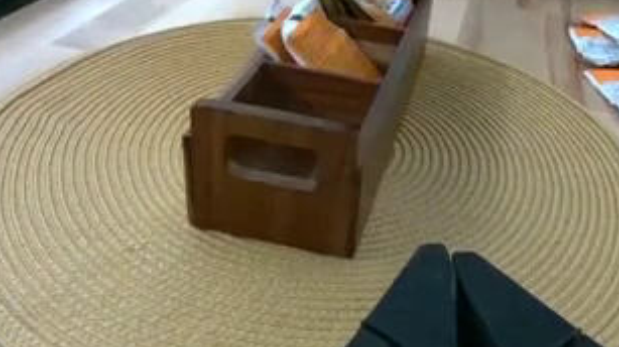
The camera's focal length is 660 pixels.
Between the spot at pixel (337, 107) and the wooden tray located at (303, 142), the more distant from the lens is the spot at pixel (337, 107).
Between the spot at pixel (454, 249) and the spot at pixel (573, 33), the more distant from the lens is the spot at pixel (573, 33).
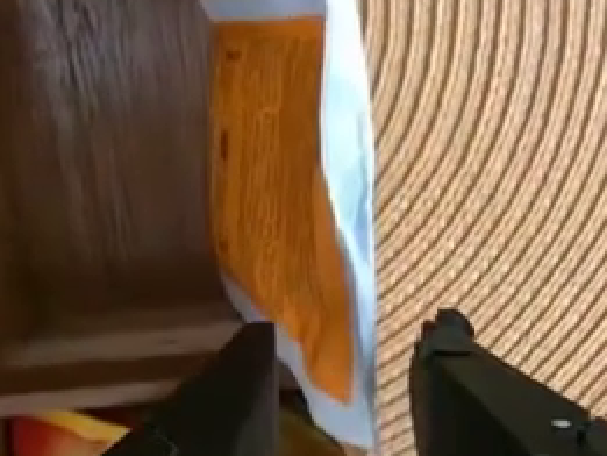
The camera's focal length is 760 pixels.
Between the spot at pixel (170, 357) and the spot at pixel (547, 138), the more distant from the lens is the spot at pixel (547, 138).
